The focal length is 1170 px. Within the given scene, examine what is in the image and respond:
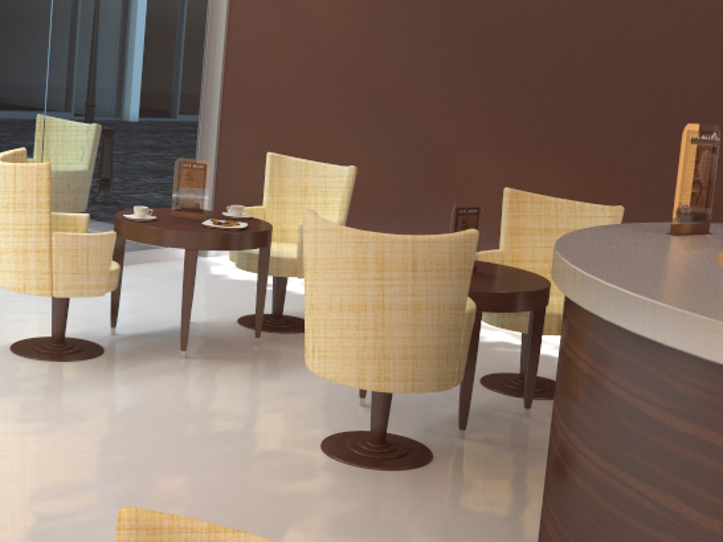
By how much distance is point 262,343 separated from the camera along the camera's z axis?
671cm

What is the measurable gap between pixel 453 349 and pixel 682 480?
6.03 feet

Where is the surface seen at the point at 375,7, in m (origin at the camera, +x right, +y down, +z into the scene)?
(0.10, -1.86, 8.17)

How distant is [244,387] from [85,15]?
3.36 meters

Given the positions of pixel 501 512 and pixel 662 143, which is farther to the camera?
pixel 662 143

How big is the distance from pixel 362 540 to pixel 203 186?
290 cm

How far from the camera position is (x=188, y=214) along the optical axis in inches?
258

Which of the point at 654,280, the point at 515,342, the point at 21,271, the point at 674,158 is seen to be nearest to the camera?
the point at 654,280

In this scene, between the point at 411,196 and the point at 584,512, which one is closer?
the point at 584,512

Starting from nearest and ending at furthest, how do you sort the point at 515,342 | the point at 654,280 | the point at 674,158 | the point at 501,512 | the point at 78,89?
the point at 654,280 → the point at 501,512 → the point at 674,158 → the point at 515,342 → the point at 78,89

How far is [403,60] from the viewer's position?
8075 millimetres

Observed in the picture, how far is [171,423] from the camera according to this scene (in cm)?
517

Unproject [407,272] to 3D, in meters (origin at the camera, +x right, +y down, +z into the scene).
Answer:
(0.18, 0.00, 4.55)

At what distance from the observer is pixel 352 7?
8.29 m

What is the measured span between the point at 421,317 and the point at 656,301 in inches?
67.6

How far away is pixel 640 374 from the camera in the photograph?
10.2 ft

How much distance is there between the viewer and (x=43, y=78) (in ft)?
25.2

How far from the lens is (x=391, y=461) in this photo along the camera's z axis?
492 centimetres

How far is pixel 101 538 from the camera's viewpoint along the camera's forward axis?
3931 mm

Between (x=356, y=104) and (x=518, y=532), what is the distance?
4.58m

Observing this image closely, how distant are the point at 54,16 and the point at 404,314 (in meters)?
4.20

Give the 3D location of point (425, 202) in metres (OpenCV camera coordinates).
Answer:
(0.44, -0.47, 8.07)

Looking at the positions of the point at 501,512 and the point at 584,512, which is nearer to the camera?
the point at 584,512
